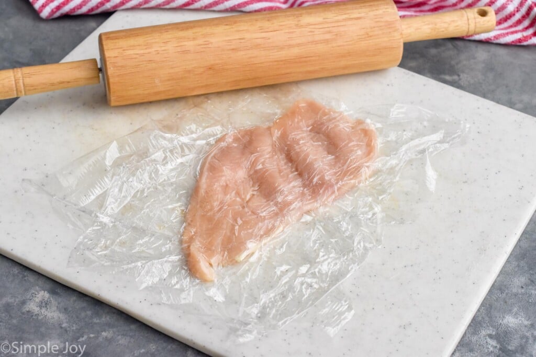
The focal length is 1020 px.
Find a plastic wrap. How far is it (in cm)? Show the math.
Position in the image: (249, 202)
Edges: (75, 227), (465, 131)
Apparent size = sqrt((465 - 75)^2 + (227 - 131)^2) = 402 px
Physical size ≈ 31.0 cm
Depth = focal length * physical size / apparent size = 1020 * 31.0 / 402 = 78.7 cm
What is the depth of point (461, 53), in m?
0.954
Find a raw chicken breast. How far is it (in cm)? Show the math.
Position in the image: (271, 181)
Edges: (182, 245), (359, 120)
Apparent size = sqrt((359 - 182)^2 + (245 - 120)^2) = 217 px
Physical size ≈ 16.8 cm
Depth = focal length * physical size / apparent size = 1020 * 16.8 / 217 = 79.0 cm
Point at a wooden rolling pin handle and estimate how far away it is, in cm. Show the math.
Position in the image: (448, 24)
Edges: (402, 31), (494, 18)
Apparent size = sqrt((494 - 402)^2 + (31 - 18)^2) = 93 px
Physical size ≈ 8.1 cm
Depth = focal length * physical size / apparent size = 1020 * 8.1 / 93 = 88.8 cm
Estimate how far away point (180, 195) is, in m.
0.795
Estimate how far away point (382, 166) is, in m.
0.818
